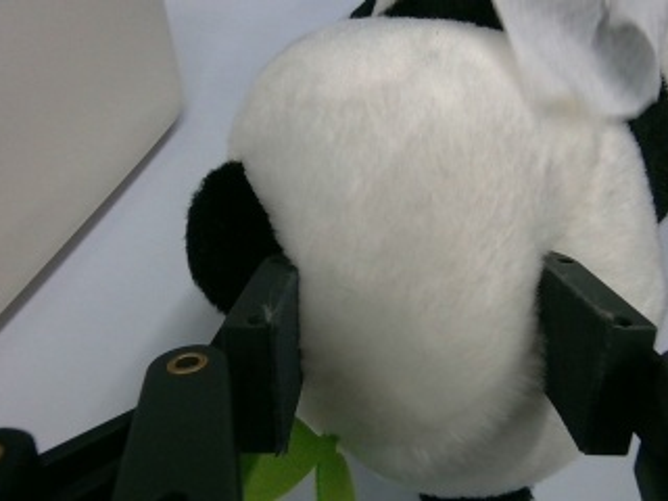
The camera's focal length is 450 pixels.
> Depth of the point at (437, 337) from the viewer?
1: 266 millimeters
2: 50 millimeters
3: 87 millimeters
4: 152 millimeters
3: 87 millimeters
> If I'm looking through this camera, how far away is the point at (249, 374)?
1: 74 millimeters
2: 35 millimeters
1: 74 millimeters
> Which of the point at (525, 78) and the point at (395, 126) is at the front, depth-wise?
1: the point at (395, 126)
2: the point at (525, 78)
1: the point at (395, 126)
